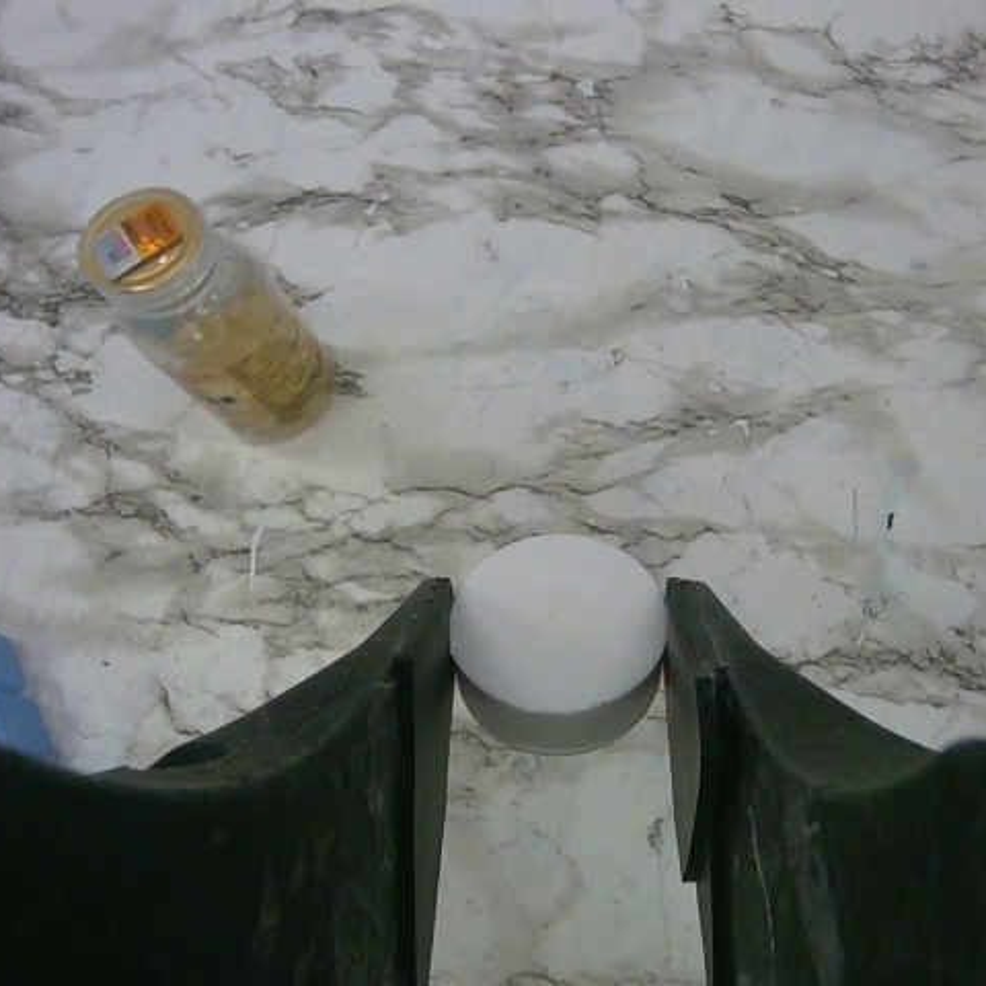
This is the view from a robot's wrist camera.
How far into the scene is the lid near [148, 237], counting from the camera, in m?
It's about 0.243 m away.
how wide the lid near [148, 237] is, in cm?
Approximately 4.0 cm.
